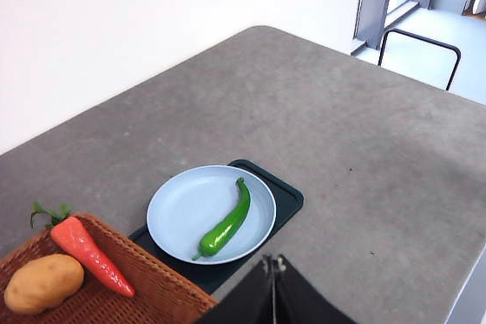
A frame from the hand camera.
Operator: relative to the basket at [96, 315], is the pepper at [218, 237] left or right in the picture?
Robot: right
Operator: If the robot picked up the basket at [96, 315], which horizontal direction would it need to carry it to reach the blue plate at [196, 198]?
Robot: right
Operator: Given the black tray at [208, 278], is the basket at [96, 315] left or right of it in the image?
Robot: left
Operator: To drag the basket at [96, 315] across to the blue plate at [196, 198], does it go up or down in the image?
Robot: up
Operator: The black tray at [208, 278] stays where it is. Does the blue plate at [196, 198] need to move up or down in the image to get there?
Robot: down
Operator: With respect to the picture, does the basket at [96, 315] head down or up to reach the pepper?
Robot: up
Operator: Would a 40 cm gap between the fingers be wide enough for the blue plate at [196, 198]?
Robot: yes
